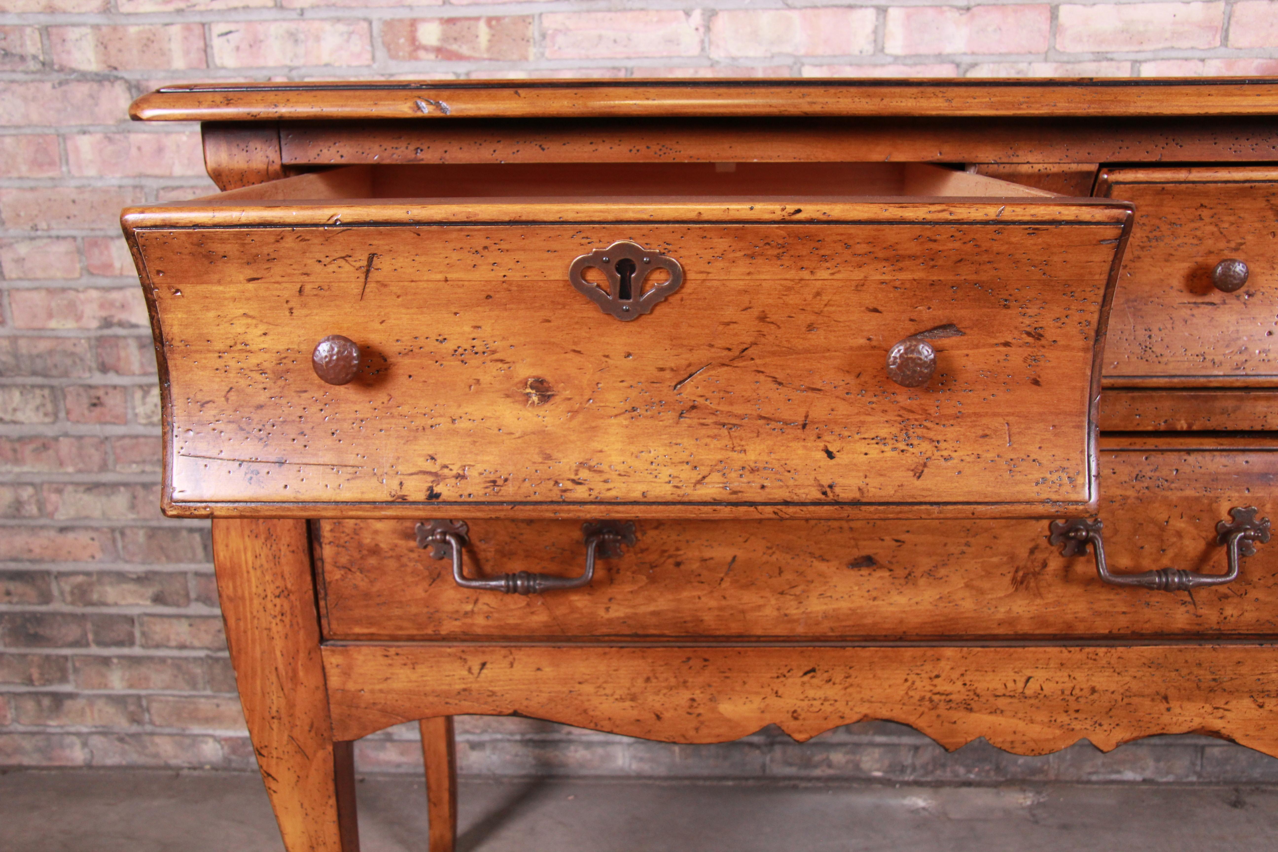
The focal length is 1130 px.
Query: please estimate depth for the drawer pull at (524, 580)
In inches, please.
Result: ~34.8 inches
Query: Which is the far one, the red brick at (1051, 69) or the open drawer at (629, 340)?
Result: The red brick
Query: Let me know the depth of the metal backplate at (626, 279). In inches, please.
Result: ~28.7 inches
